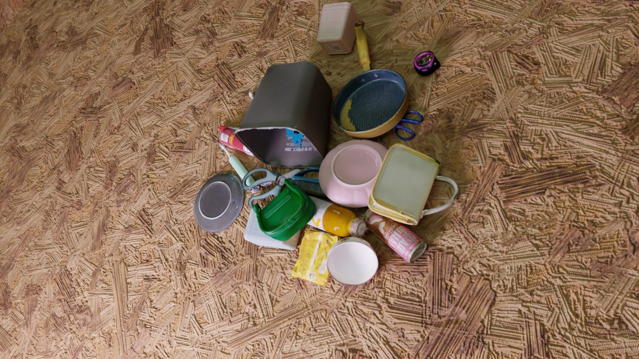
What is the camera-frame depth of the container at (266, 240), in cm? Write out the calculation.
Edge pixels: (246, 223), (296, 246)
Physical size across the view ≈ 13.7 cm
Apparent size = √((296 − 246)² + (246 − 223)²) = 55 px
Focal length ≈ 460 px
Depth = focal length × physical size / apparent size = 460 × 13.7 / 55 = 114.6 cm
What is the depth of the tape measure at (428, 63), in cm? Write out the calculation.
Edge pixels: (415, 70), (435, 56)
Physical size across the view ≈ 6.1 cm
Apparent size = √((435 − 415)² + (70 − 56)²) = 24 px
Depth = focal length × physical size / apparent size = 460 × 6.1 / 24 = 116.9 cm
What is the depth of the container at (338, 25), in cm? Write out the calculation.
Edge pixels: (337, 2), (337, 54)
Physical size across the view ≈ 14.4 cm
Apparent size = 54 − 2 = 52 px
Depth = focal length × physical size / apparent size = 460 × 14.4 / 52 = 127.4 cm
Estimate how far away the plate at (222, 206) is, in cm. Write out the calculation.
Edge pixels: (219, 173), (219, 232)
Physical size across the view ≈ 16.6 cm
Apparent size = 232 − 173 = 59 px
Depth = focal length × physical size / apparent size = 460 × 16.6 / 59 = 129.4 cm
